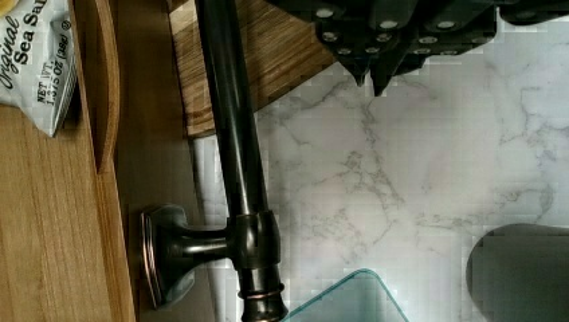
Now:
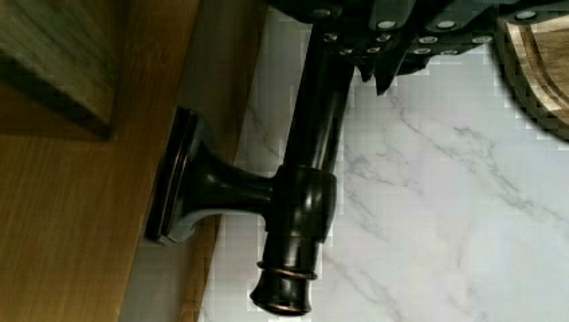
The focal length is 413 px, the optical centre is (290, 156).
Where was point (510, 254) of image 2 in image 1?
hidden
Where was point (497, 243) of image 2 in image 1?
hidden
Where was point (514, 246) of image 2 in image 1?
hidden
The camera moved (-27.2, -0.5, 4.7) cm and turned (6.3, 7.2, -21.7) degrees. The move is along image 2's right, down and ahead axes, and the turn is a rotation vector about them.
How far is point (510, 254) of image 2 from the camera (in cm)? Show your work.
Match in image 1: hidden, so can't triangulate
Depth ≈ 23.9 cm
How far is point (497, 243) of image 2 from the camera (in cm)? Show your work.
Match in image 1: hidden, so can't triangulate
Depth ≈ 24.0 cm
